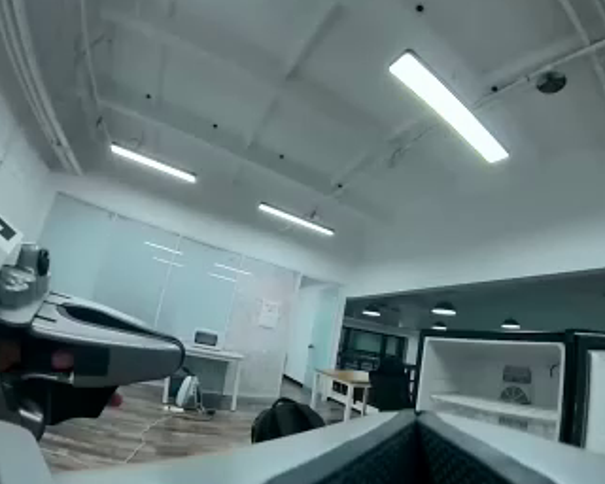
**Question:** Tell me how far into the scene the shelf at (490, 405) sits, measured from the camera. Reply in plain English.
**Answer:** It's 0.55 meters away.

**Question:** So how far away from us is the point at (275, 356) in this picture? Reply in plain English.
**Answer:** Roughly 4.64 meters.

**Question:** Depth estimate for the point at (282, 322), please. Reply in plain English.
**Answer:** Roughly 4.85 meters from the viewpoint.

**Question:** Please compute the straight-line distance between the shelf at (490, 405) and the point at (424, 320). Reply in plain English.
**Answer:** 4.63 meters or so.

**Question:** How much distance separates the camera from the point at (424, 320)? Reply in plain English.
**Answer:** Roughly 4.74 meters from the viewpoint.

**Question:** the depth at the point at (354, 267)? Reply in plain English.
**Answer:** Its depth is about 5.58 meters.

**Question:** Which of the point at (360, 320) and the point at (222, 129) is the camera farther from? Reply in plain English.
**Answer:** The point at (360, 320), it's more distant.

